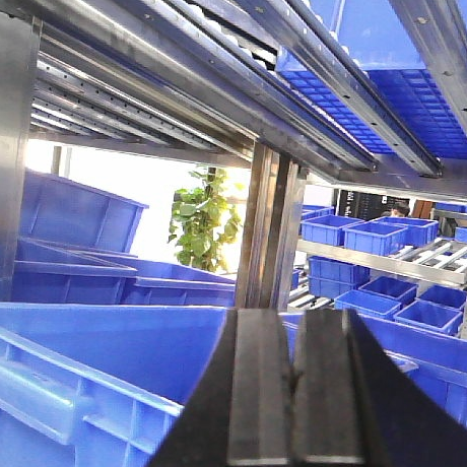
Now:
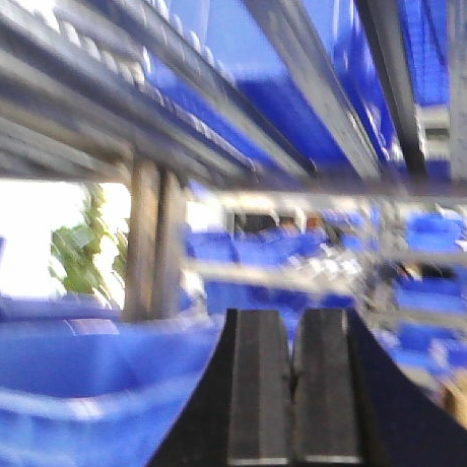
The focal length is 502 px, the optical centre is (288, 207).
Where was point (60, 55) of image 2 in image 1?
[201, 46]
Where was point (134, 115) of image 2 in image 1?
[262, 102]
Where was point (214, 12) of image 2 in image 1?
[352, 1]
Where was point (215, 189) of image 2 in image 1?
[333, 179]
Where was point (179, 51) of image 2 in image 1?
[313, 45]
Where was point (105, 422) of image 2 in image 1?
hidden
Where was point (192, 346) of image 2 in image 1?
hidden
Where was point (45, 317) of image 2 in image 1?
[167, 284]
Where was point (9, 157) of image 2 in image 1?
[146, 131]
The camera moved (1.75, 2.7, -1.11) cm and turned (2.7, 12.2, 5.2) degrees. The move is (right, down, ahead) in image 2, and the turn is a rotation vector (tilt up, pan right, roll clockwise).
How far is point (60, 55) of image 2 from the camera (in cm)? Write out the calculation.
Same point in image 1: (201, 46)
Lens distortion: small
Without the rotation = (201, 46) rotated by (-2.7, -12.2, -5.2) degrees = (73, 76)
Disparity in y = 76 − 55 = 21 px
Pixels from centre = 76 − 207 = -131 px
Depth = (focal length × move down − pixels from centre × move ahead) / disparity = (502 × 2.7 − (-131) × (-1.11)) / 21 = (1355.4 − 145.41) / 21 = 1209.99 / 21 = 57.6 cm
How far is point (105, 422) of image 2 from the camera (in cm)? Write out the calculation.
Same point in image 1: hidden, so can't triangulate
Estimated depth ≈ 28.6 cm
